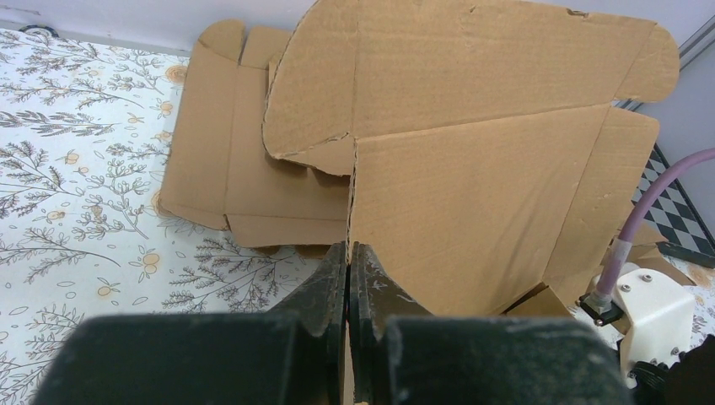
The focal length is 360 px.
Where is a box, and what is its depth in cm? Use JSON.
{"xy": [440, 99], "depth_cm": 17.0}
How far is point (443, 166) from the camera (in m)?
0.192
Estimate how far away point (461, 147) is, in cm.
19.4
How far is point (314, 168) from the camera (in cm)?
42.8
